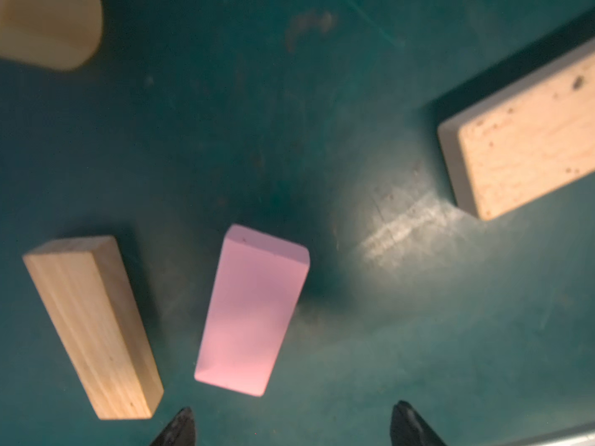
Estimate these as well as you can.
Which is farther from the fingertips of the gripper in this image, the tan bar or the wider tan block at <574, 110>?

The wider tan block

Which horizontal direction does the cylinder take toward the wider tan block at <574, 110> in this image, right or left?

Right

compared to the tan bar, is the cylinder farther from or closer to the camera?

Closer

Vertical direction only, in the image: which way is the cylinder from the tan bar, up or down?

Up

